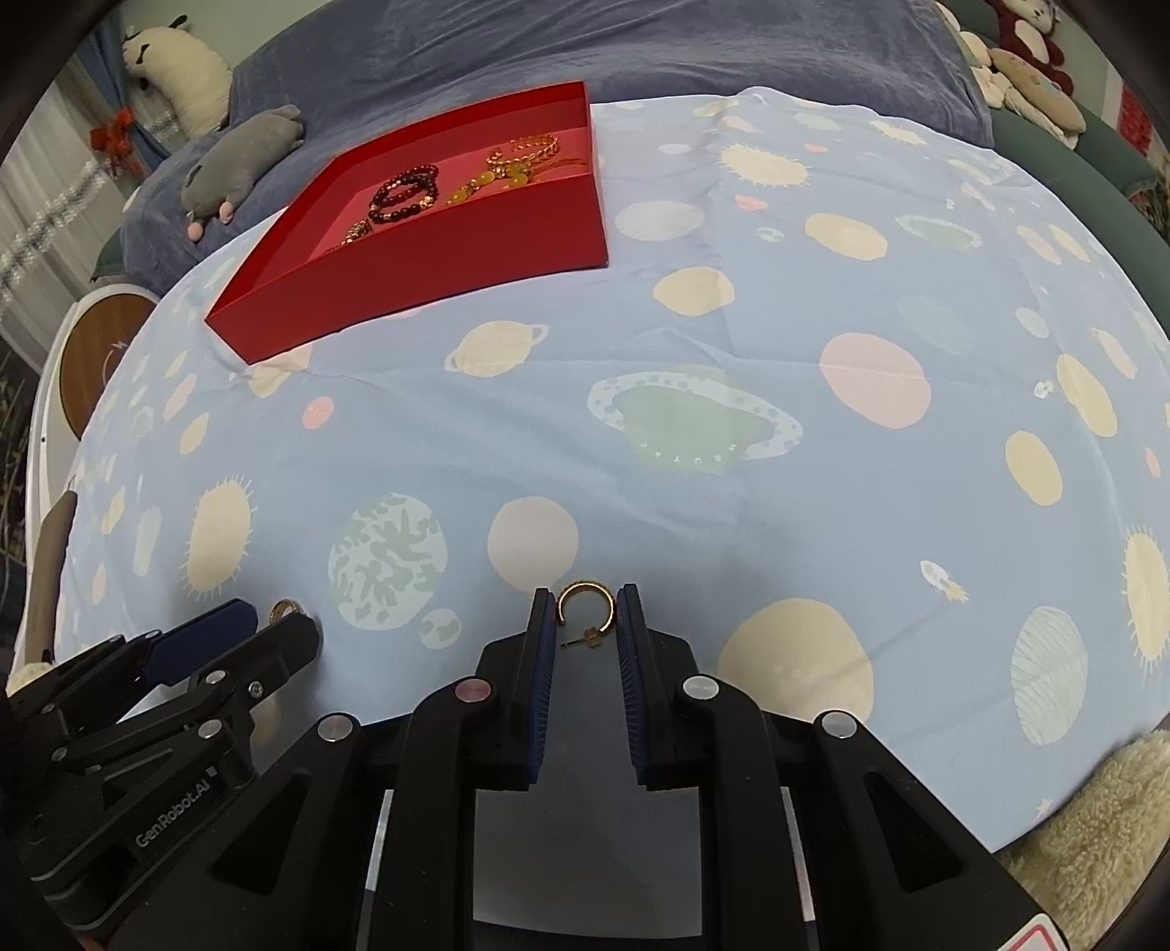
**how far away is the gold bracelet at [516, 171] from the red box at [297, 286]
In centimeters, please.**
17.5 cm

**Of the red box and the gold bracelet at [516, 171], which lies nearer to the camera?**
the red box

